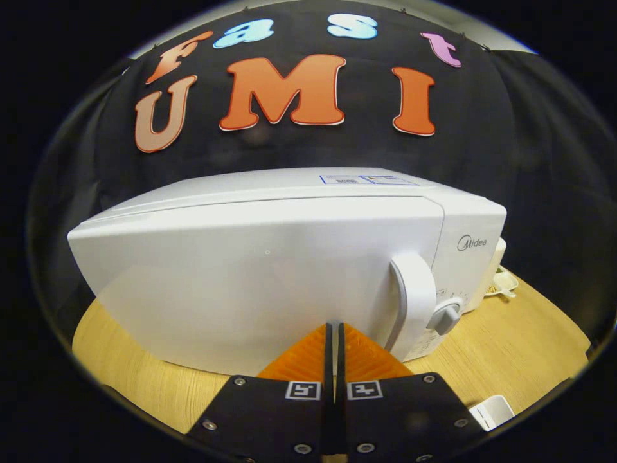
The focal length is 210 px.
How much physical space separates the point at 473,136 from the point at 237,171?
0.801 metres

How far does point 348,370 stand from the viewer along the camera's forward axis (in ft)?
0.266

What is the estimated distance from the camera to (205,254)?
0.114 m

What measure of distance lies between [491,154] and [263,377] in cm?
91.9

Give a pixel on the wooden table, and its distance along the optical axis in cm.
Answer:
[493, 347], 16.8 cm

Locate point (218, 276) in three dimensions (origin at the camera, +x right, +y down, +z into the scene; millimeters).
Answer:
(-57, 31, 121)

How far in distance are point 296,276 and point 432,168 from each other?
651mm

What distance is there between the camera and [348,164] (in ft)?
1.824

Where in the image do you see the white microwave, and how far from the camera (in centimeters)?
[274, 270], 12.0 centimeters

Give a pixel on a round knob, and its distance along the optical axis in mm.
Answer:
(447, 316), 134 mm

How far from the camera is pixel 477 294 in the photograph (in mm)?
237

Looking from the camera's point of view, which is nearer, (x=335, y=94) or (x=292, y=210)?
(x=292, y=210)

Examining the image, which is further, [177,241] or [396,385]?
[177,241]

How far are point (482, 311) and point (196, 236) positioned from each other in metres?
0.427

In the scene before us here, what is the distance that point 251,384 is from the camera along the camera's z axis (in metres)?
0.064

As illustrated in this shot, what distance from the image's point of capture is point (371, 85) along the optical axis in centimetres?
45.4

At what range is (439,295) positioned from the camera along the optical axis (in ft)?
0.443

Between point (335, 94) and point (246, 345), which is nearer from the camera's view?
point (246, 345)

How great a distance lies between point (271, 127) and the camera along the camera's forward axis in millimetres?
504

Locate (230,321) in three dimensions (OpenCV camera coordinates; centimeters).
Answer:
(-6.1, 7.6, 13.8)
